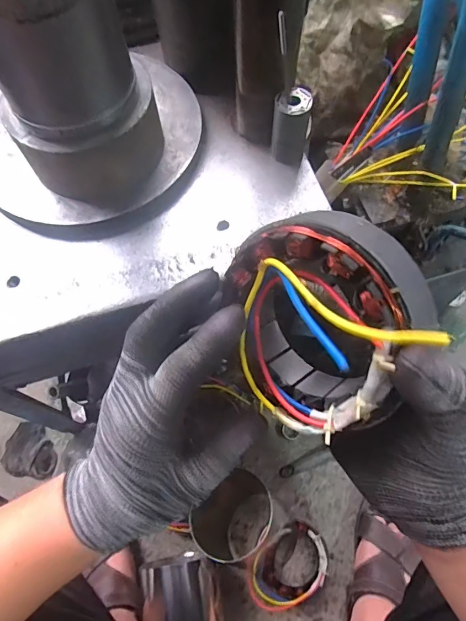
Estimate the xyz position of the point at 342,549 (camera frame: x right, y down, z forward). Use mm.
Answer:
(188, 409, 718)

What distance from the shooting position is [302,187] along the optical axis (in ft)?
1.55

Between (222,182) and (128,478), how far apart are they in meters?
0.34

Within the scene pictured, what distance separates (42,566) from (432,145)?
538 mm

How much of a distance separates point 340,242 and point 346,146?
449mm

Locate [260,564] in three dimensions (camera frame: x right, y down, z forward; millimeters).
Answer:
(46, 420, 693)

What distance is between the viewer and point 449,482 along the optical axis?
204mm

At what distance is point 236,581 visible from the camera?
0.70 metres

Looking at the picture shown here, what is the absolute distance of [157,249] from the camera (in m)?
0.45

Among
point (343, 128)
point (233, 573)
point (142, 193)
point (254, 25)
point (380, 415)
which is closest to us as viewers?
point (380, 415)

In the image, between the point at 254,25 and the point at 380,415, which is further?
the point at 254,25

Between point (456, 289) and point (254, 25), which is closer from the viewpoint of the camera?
point (254, 25)

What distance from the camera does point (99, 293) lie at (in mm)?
431

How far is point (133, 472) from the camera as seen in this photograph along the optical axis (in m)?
0.24

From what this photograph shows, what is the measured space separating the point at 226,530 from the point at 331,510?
0.19 m

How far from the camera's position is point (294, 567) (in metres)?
0.70

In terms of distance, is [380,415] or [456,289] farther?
[456,289]

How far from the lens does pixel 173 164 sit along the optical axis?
0.47 metres

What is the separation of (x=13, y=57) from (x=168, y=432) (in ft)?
1.01

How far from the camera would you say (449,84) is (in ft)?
1.39

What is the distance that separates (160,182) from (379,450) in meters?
0.35

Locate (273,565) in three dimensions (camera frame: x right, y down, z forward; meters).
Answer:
(0.067, 0.421, 0.691)

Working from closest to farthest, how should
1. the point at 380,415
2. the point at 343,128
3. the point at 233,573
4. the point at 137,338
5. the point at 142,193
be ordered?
the point at 380,415 < the point at 137,338 < the point at 142,193 < the point at 343,128 < the point at 233,573
